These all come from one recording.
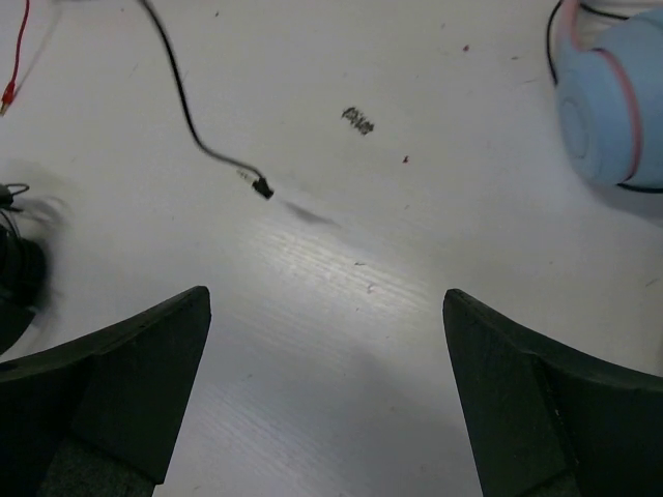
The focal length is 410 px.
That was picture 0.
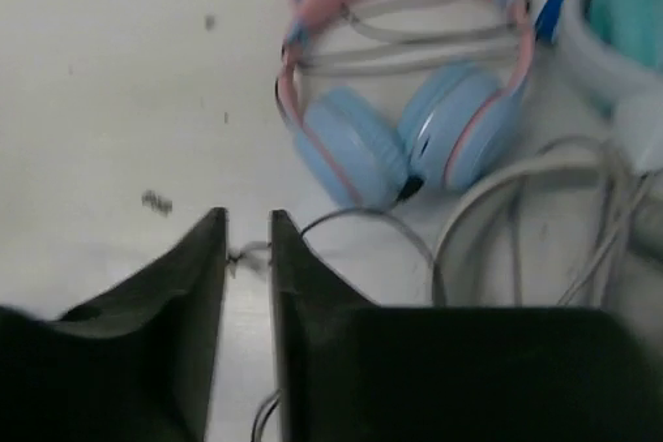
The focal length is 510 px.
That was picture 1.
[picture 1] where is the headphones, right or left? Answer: right
